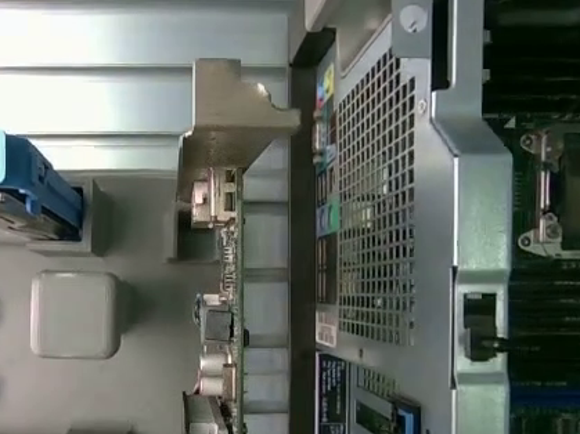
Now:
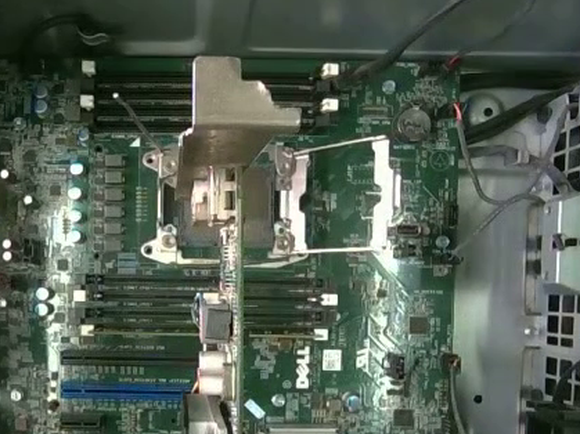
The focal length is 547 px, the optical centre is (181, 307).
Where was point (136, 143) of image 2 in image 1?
[511, 123]
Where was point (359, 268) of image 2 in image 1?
out of view
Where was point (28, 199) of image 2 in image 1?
hidden
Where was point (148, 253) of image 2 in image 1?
[525, 246]
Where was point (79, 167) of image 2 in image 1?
hidden
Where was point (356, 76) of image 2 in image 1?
out of view
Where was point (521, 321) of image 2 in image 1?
out of view
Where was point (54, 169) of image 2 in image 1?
hidden
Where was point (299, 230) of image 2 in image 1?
out of view
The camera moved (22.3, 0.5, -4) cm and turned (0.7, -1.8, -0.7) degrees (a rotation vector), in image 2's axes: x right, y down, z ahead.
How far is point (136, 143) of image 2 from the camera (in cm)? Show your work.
Match in image 1: (511, 123)
Lens distortion: small
Corrected for the turn = (511, 123) rotated by (-0.7, 1.8, 0.7) degrees = (536, 131)
Disparity in x = 536 - 136 = 400 px
Pixels from centre = 536 - 181 = 355 px
Depth = (focal length · move right - pixels from centre · move ahead) / disparity = (547 · 22.3 - 355 · (-4)) / 400 = (12198.1 - (-1420)) / 400 = 13618.1 / 400 = 34.0 cm
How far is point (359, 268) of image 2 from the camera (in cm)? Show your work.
Match in image 1: out of view, so can't triangulate
Depth by eye ≈ 33.5 cm
